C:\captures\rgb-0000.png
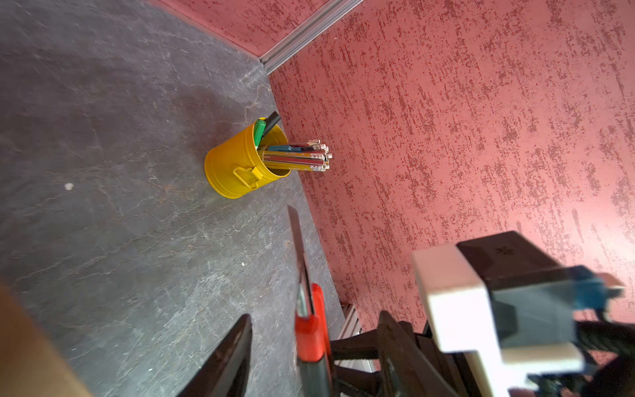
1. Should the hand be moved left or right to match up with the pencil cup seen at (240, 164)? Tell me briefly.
From what I can see, left.
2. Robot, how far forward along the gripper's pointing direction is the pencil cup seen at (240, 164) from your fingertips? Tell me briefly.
About 25.6 cm, forward only.
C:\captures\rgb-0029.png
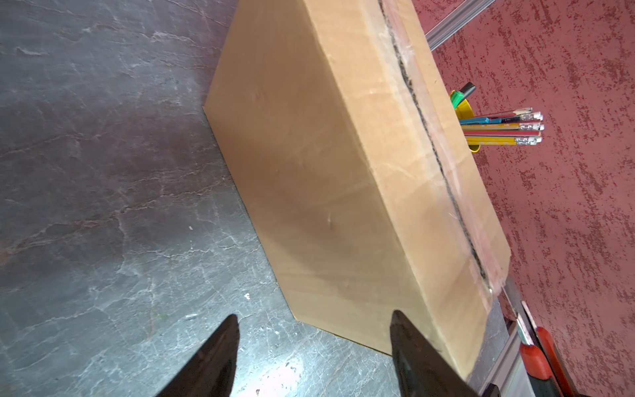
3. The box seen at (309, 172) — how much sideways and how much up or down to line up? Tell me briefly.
I'd say 0.2 cm left and 4.0 cm up.
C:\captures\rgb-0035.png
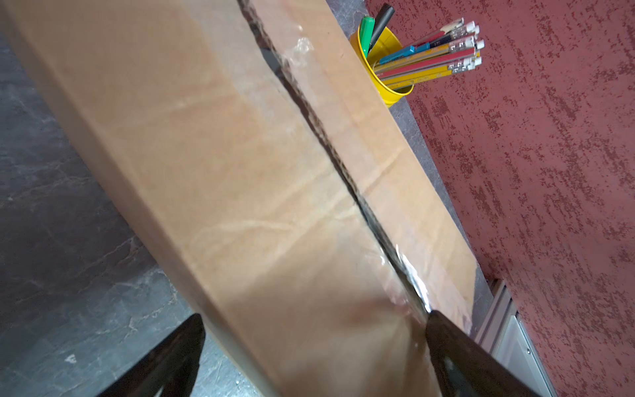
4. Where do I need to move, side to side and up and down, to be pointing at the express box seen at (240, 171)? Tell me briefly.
I'd say 2.4 cm left and 6.1 cm up.
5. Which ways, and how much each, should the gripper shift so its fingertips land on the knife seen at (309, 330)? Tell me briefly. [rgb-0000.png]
0.2 cm left, 0.7 cm down and 0.3 cm forward.
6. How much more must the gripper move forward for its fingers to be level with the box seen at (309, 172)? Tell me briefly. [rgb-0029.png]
Approx. 6.5 cm.
